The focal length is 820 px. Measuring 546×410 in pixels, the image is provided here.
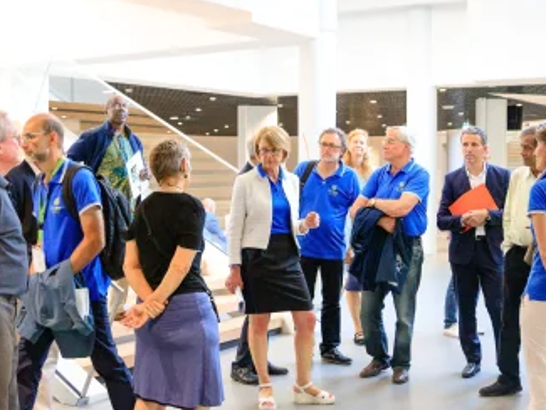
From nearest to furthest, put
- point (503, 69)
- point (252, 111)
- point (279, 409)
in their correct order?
point (279, 409), point (503, 69), point (252, 111)

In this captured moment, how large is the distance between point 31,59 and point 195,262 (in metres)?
6.13

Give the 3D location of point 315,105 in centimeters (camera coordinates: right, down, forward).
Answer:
(47, -112, 911)

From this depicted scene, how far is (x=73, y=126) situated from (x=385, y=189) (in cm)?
305

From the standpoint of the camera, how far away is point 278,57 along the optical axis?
15.2m

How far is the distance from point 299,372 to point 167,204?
191 cm

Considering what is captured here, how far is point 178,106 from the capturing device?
648 inches

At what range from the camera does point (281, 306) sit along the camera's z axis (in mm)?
4596

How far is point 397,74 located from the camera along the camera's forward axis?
14354mm

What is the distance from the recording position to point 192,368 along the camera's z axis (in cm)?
330

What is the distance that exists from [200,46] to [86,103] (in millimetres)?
2649

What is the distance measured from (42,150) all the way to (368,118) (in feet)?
52.4

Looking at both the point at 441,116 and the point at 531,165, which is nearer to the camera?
the point at 531,165

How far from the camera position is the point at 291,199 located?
4729 millimetres

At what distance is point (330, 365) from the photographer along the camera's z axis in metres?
5.81

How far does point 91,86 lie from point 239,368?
3430 millimetres

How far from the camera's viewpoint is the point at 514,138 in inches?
823

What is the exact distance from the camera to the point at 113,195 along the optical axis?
154 inches

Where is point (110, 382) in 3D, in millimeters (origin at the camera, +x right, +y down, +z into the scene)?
(-762, 832, 3923)

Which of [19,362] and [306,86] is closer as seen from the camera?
[19,362]

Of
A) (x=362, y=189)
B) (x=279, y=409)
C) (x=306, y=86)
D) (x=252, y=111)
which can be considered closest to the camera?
(x=279, y=409)

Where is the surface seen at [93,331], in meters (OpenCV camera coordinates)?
(-0.81, 0.57, 3.75)
